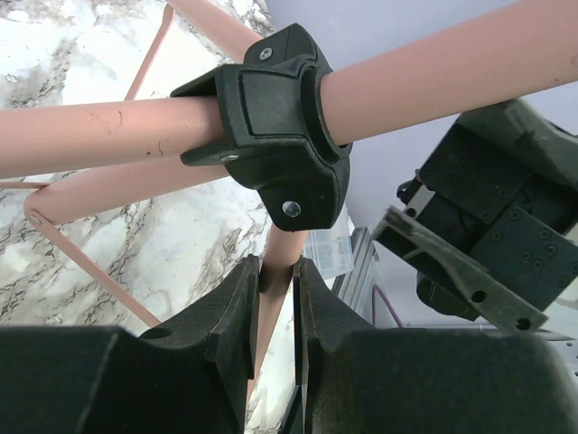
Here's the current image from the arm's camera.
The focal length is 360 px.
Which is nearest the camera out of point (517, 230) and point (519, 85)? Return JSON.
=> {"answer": "point (519, 85)"}
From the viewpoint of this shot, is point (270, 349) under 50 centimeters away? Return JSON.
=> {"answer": true}
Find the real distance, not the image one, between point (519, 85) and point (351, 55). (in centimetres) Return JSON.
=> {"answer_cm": 54.4}
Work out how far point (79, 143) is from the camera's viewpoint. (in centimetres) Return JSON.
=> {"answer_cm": 8.5}
